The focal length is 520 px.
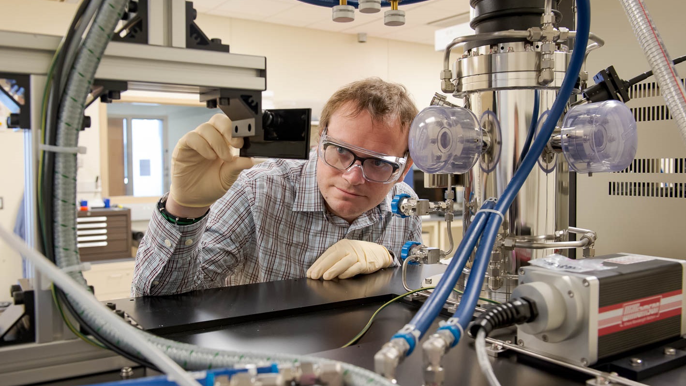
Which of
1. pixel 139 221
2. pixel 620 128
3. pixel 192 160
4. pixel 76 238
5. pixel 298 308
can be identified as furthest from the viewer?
pixel 139 221

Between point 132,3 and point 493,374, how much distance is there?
522 mm

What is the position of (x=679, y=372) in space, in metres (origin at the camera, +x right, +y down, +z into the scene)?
(0.35, 0.19, 0.55)

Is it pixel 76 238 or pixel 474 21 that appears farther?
pixel 474 21

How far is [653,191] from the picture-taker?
1.06 m

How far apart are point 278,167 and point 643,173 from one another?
108cm

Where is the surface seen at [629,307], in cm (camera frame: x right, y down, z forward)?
(31, 12, 57)

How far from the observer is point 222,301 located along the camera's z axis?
2.77ft

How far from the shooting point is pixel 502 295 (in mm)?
735

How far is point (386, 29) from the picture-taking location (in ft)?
17.2

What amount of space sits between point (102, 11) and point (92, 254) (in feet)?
11.7

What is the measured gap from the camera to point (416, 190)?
479cm

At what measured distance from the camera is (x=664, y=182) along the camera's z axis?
1.04 m

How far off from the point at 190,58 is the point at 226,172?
0.43m

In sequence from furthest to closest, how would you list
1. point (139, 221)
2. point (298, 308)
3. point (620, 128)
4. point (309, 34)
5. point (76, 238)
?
point (309, 34)
point (139, 221)
point (298, 308)
point (620, 128)
point (76, 238)

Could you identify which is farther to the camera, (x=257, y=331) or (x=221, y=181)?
(x=221, y=181)

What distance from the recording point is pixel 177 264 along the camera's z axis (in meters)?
1.21

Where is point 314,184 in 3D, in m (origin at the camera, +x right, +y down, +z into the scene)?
(-0.09, -0.03, 1.65)

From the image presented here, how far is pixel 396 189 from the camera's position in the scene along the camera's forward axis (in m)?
2.02

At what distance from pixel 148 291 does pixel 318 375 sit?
913mm

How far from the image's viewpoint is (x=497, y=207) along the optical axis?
2.08 ft

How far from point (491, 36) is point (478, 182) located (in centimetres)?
20
